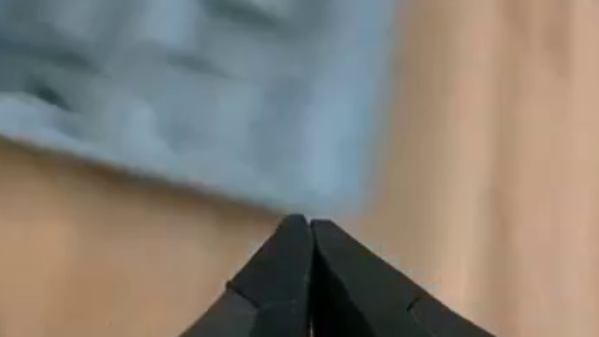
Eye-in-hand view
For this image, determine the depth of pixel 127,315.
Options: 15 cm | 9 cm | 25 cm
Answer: 15 cm
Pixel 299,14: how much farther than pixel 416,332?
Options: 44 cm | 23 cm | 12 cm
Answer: 12 cm
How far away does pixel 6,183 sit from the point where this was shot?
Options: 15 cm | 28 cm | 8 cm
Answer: 15 cm
